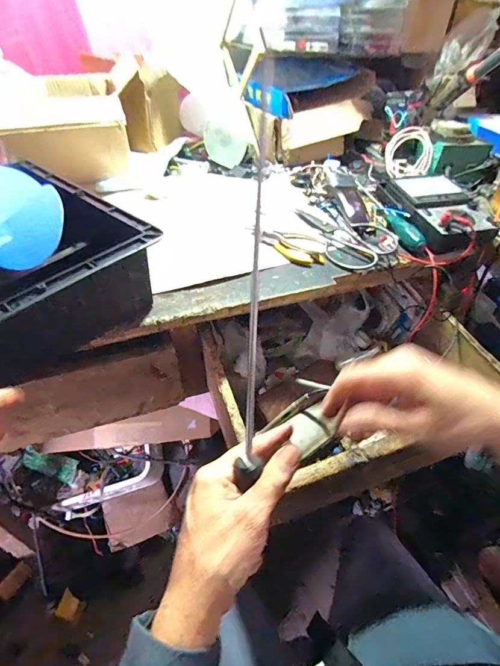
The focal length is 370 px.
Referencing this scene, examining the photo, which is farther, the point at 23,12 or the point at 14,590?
the point at 14,590

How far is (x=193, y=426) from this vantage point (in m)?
0.805

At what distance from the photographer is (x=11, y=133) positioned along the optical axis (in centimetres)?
57.6

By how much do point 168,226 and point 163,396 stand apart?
0.295 meters

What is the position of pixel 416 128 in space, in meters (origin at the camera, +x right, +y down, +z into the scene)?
(0.320, -0.393, 0.713)

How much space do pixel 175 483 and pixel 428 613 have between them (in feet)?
1.792

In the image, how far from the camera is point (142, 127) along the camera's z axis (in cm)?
71.8

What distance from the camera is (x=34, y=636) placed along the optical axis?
837 mm

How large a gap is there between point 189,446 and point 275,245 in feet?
1.719

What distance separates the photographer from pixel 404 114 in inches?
27.81

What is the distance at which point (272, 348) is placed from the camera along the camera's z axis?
62.5cm

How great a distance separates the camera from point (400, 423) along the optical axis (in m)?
0.291

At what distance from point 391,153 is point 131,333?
0.616 m

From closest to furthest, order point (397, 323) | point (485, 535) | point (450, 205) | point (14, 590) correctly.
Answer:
1. point (450, 205)
2. point (397, 323)
3. point (485, 535)
4. point (14, 590)

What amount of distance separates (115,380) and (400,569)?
0.492 m

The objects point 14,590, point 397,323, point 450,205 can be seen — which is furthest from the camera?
point 14,590

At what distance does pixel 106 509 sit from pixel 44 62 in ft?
3.192

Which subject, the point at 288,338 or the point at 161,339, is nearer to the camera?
the point at 161,339

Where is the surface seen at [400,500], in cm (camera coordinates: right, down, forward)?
(35.0, 38.8, 86.2)

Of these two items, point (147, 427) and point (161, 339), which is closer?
point (161, 339)

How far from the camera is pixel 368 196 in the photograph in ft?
2.182

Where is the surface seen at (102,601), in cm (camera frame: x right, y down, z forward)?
(-36.8, 67.0, 92.6)

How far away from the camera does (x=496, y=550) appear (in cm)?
74.7
